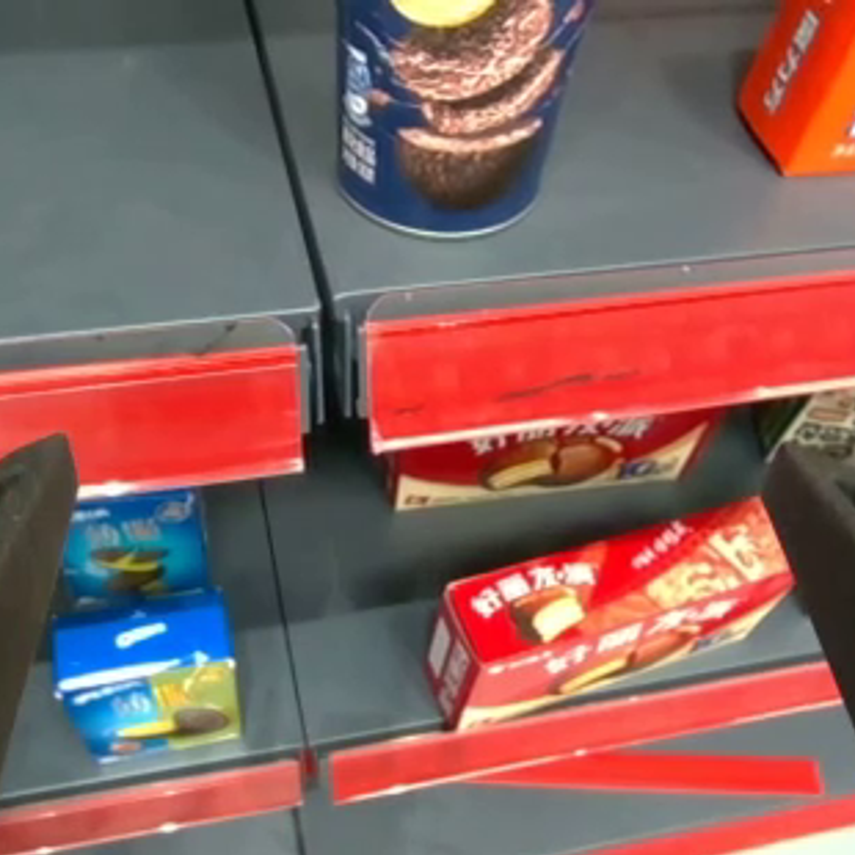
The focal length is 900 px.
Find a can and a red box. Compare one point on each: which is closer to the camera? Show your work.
Can: at (450, 64), depth ≈ 26.0 cm
Red box: at (638, 450), depth ≈ 73.1 cm
Depths: 26.0 < 73.1
Closer: can
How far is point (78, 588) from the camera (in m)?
0.608
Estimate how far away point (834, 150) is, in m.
0.312
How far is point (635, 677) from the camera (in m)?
0.660
